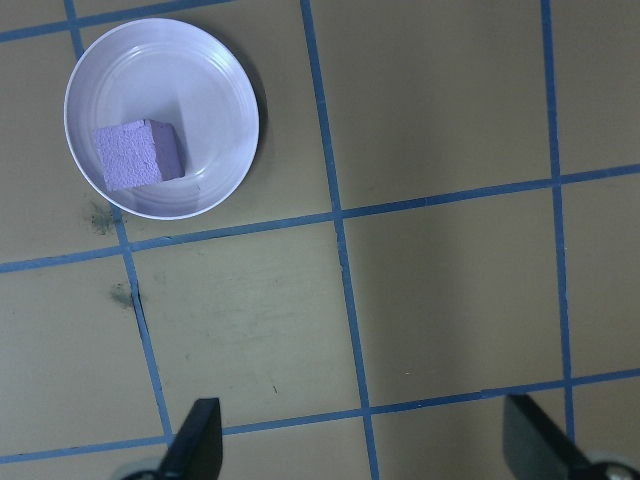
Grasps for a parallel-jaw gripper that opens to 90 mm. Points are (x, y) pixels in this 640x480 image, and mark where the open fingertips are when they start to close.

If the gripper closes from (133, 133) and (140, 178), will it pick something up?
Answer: No

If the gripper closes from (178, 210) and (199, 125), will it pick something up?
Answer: No

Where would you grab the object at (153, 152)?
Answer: [[138, 115], [150, 192]]

